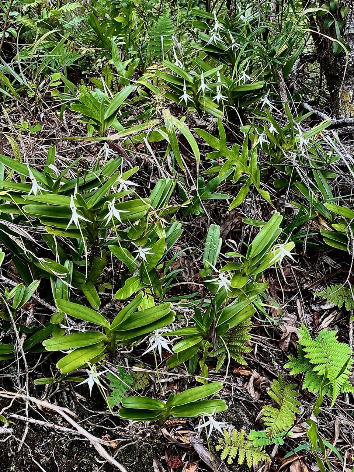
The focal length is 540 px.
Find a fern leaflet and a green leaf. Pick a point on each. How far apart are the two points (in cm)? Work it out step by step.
Fern leaflet: pixel (283, 409), depth ~ 121.0 cm
Green leaf: pixel (172, 136), depth ~ 129.3 cm
Gap in the image plane ~ 67.4 cm
Depth gap = 129.3 - 121.0 = 8.3 cm
Distance = sqrt(gap in the image plane**2 + depth gap**2) = sqrt(67.4**2 + 8.3**2) = 67.9 cm
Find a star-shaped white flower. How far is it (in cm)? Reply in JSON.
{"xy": [75, 213], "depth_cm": 102.9}
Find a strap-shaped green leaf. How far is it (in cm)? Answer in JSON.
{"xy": [73, 340], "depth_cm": 101.1}
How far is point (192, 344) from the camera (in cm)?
112.4
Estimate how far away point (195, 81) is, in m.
1.399
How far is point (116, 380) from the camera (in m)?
1.165
